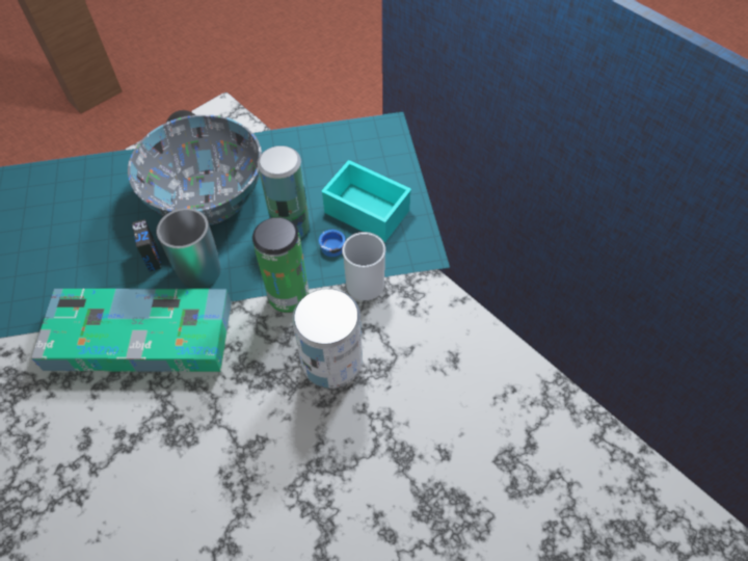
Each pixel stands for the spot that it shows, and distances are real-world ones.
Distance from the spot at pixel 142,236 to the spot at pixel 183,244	51 millimeters
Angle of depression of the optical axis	56 degrees
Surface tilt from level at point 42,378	0 degrees
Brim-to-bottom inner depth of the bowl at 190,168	74 millimeters
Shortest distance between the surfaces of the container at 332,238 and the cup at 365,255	33 millimeters
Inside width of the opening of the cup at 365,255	49 millimeters
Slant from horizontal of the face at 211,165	51 degrees
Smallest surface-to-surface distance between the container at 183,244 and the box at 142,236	22 millimeters
